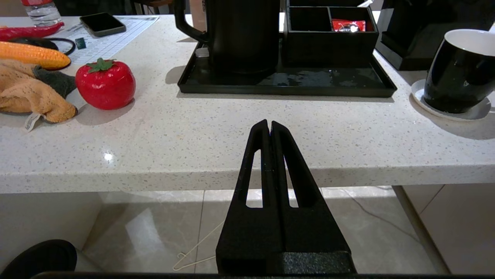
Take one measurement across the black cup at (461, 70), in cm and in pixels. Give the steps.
Actual span ≈ 12.3 cm
Edges: (457, 113), (465, 29)
Apparent span = √((465 - 457)² + (113 - 29)²) = 84 px
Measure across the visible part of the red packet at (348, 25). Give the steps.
Actual span ≈ 6.2 cm
Edges: (333, 25), (365, 26)
Apparent span = √((365 - 333)² + (26 - 25)²) = 32 px
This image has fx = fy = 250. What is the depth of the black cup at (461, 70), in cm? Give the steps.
Distance from the camera = focal length × actual span / apparent span = 250 × 12.3 / 84 = 36.6 cm
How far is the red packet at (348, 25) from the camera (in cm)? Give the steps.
Distance from the camera = focal length × actual span / apparent span = 250 × 6.2 / 32 = 48.4 cm
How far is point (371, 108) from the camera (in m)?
0.393
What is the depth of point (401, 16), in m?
0.477
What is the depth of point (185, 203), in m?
1.337
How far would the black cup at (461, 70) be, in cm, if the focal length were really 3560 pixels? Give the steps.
Distance from the camera = focal length × actual span / apparent span = 3560 × 12.3 / 84 = 521.3 cm
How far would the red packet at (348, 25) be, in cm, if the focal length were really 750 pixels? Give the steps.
Distance from the camera = focal length × actual span / apparent span = 750 × 6.2 / 32 = 145.3 cm
